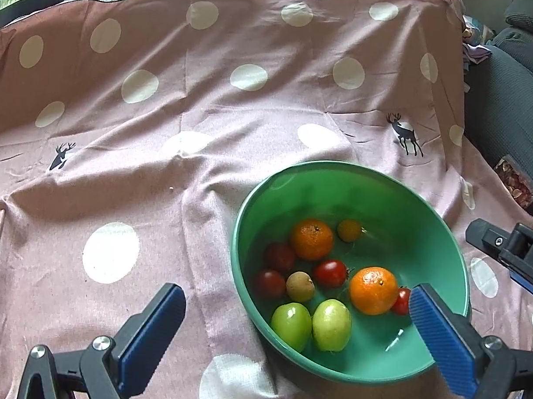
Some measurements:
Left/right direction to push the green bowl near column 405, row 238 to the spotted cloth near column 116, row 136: left.
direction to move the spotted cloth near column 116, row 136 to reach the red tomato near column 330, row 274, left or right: right
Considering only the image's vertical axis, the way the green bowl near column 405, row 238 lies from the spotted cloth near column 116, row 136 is down.
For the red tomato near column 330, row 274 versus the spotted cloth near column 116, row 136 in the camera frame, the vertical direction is down.
